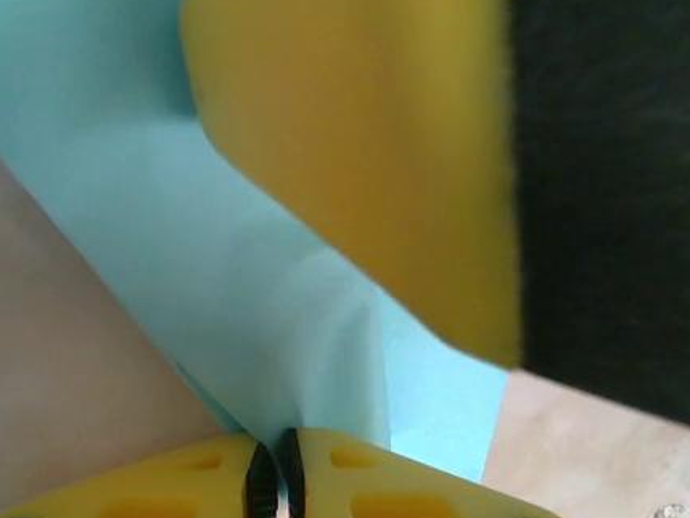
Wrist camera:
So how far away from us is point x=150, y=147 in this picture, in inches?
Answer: I'd say 2.9 inches.
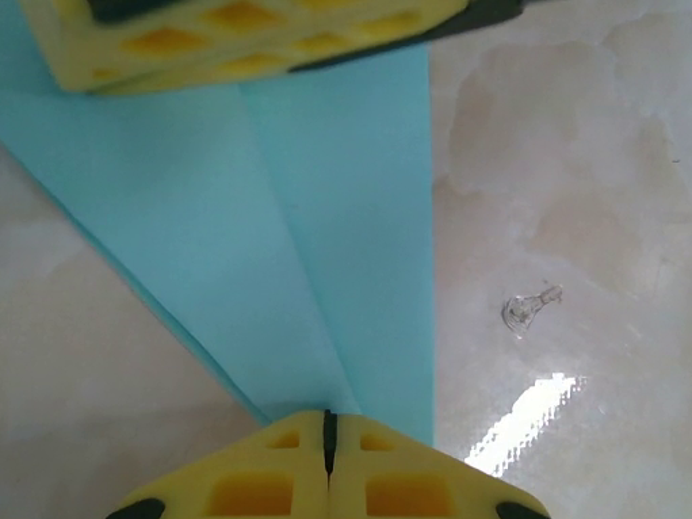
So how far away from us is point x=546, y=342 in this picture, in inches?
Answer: I'd say 4.2 inches.
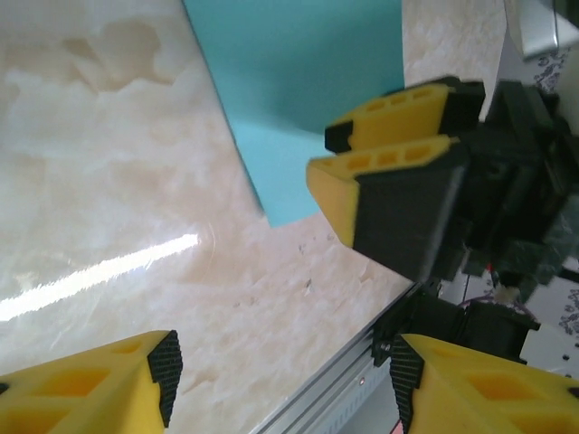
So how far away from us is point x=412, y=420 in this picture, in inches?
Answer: I'd say 3.2 inches.
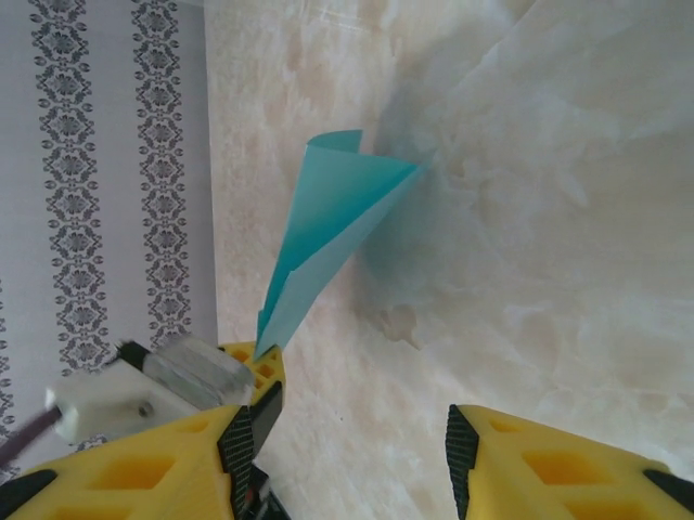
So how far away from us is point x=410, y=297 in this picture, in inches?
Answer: I'd say 10.8 inches.
